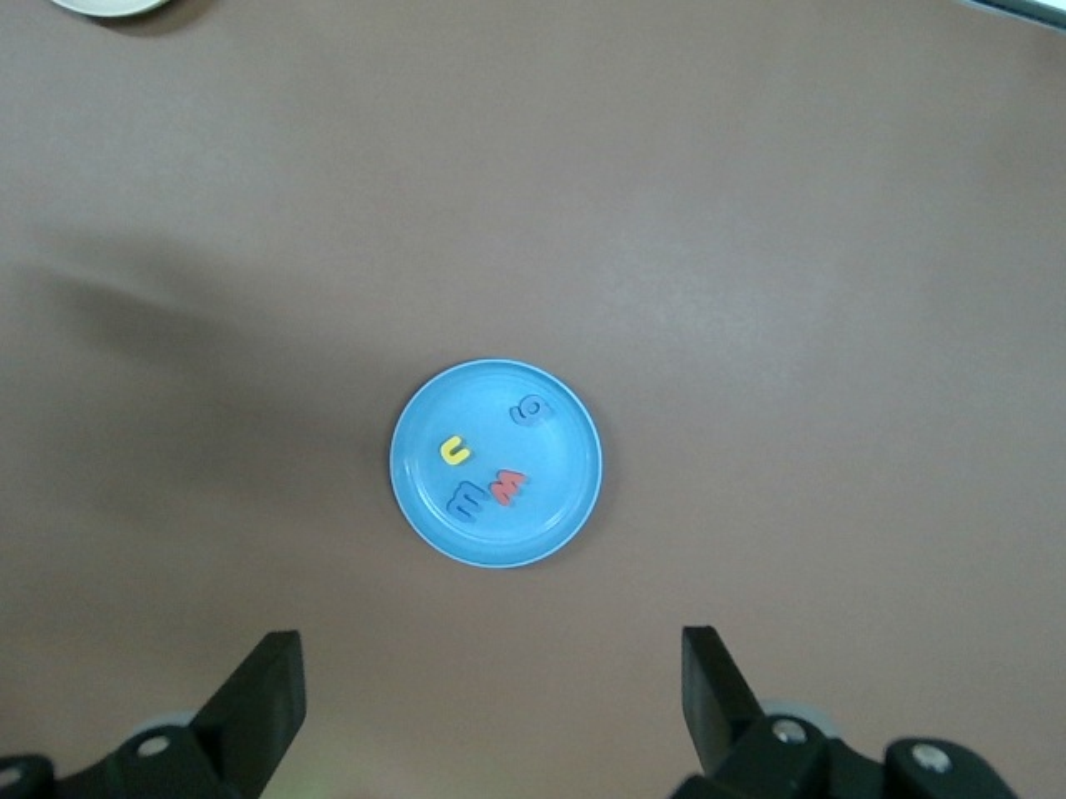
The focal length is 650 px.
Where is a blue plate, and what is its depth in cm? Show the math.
Pixel: (497, 456)
Opposite edges: (390, 463), (602, 463)
Apparent size = 602 - 390 = 212 px
Actual size ≈ 19.8 cm
Depth = focal length × actual size / apparent size = 650 × 19.8 / 212 = 60.7 cm
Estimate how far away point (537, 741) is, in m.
0.65
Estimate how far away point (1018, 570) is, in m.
0.61
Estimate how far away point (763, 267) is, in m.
0.59
